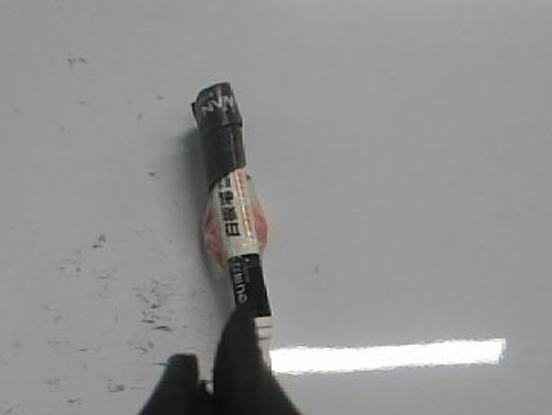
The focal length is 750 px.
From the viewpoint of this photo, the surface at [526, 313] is 351 millimetres away.
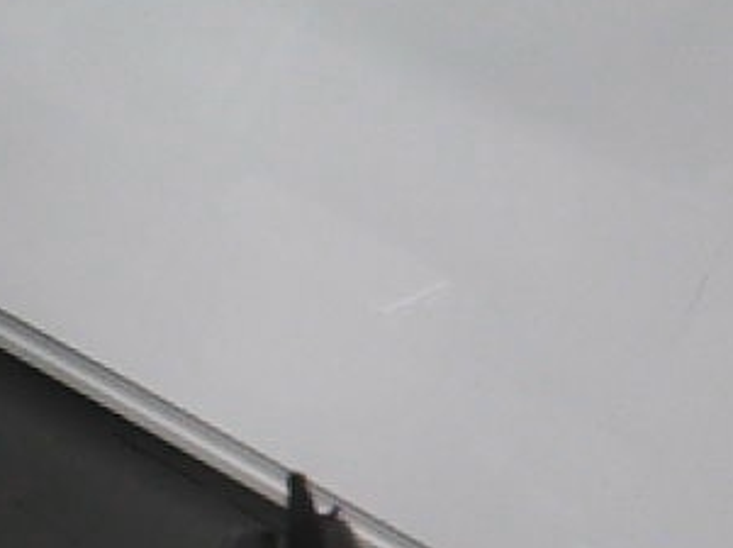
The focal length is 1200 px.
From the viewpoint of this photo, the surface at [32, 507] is 1166 millimetres away.
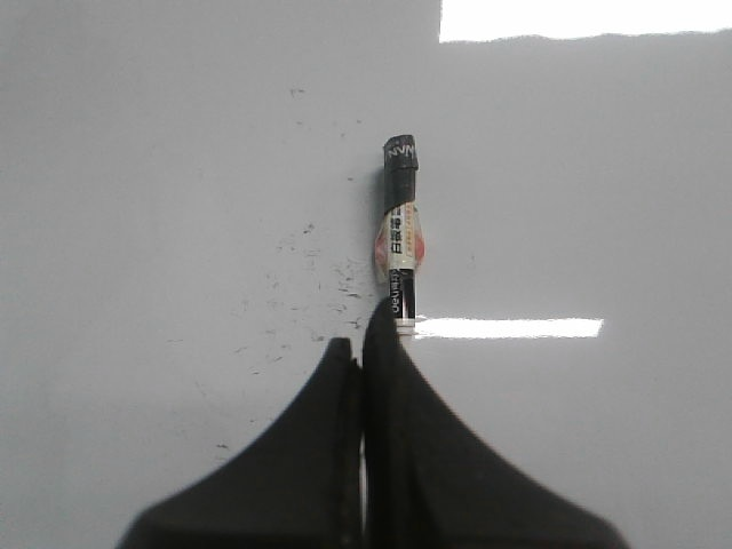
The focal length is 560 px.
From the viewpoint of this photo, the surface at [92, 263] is 344 millimetres away.
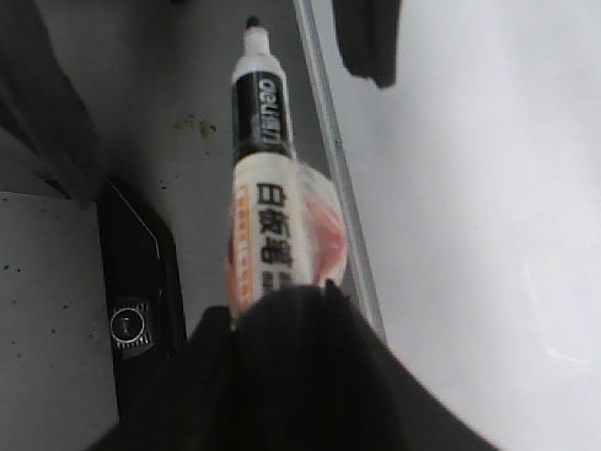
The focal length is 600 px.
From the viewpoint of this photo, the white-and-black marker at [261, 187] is 137 millimetres away.
